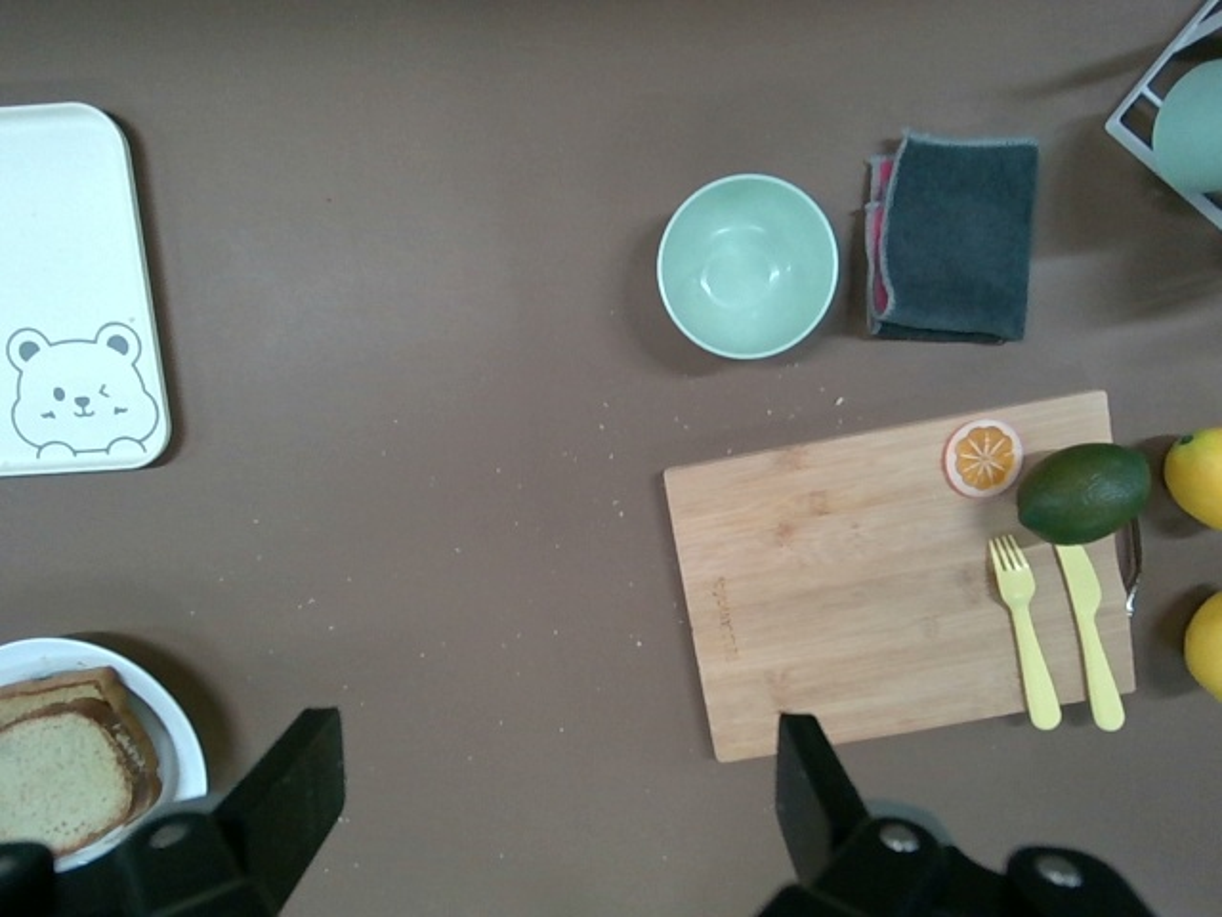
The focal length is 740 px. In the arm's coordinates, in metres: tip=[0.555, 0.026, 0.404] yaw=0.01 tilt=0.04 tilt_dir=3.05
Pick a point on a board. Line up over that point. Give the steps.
Board: at (860, 575)
Where the gripper would land: (617, 479)
Offset right in the image: about 0.184 m
Offset up in the image: about -0.074 m
Image right, in the arm's axes = (cos(yaw), sin(yaw)) = (cos(0.01), sin(0.01)) = (1.000, 0.010)
Image up, in the arm's axes = (-sin(yaw), cos(yaw)) = (-0.010, 1.000)
Move = offset right * image right + offset up * image up = 0.184 * (1.000, 0.010) + (-0.074) * (-0.010, 1.000) = (0.185, -0.072) m
New position = tip + move = (0.555, 0.026) + (0.185, -0.072) = (0.740, -0.046) m
Distance to move = sqrt(0.185^2 + (-0.072)^2) = 0.199 m
Already lined up (within 0.02 m)? 0.199 >= 0.02, so no
